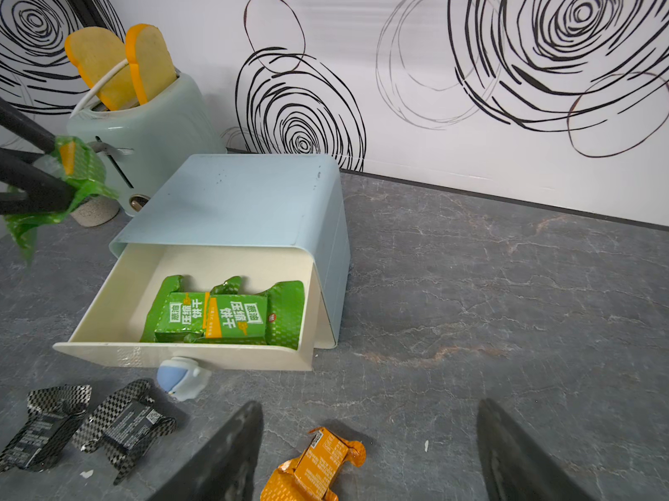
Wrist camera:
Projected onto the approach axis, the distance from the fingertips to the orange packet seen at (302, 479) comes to 7.0 cm.
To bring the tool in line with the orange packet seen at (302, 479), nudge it left.
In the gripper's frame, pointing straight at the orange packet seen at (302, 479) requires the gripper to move down.
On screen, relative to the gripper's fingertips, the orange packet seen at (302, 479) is lower.
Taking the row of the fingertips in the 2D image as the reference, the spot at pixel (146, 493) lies below it.
